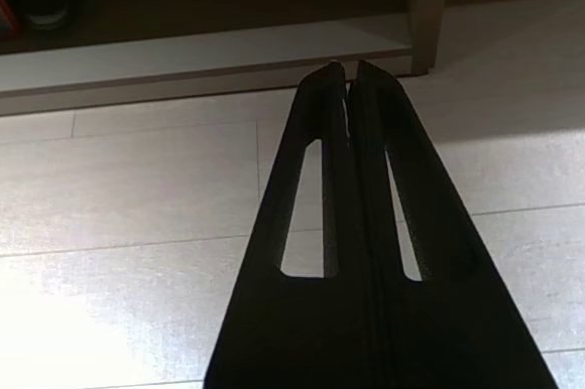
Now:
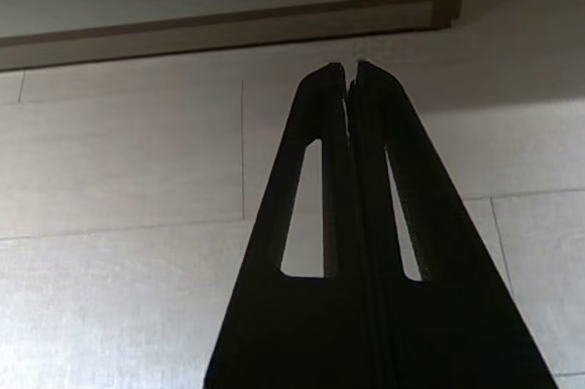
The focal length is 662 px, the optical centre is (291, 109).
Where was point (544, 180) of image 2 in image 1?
[500, 202]
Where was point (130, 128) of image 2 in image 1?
[165, 159]
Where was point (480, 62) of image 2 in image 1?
[451, 104]
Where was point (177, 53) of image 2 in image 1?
[202, 96]
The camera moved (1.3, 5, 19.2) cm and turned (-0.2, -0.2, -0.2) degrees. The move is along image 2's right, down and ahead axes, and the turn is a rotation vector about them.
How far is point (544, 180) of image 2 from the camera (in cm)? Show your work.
Same point in image 1: (500, 202)
Lens distortion: small
With the camera's turn undone = (500, 202) rotated by (0.2, 0.2, 0.2) degrees = (502, 200)
Parallax in x = 502 - 544 = -42 px
Pixels from centre = 502 - 291 = 211 px
Depth = (focal length * move right - pixels from centre * move ahead) / parallax = (662 * 1.3 - 211 * 19.2) / (-42) = (860.6 - 4051.2) / (-42) = -3190.6 / (-42) = 76.0 cm
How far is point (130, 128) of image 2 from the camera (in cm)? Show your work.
Same point in image 1: (165, 159)
Lens distortion: small
With the camera's turn undone = (165, 159) rotated by (0.2, 0.2, 0.2) degrees = (167, 156)
Parallax in x = 167 - 130 = 37 px
Pixels from centre = 167 - 291 = -124 px
Depth = (focal length * move right - pixels from centre * move ahead) / parallax = (662 * 1.3 - (-124) * 19.2) / 37 = (860.6 - (-2380.8)) / 37 = 3241.4 / 37 = 87.6 cm
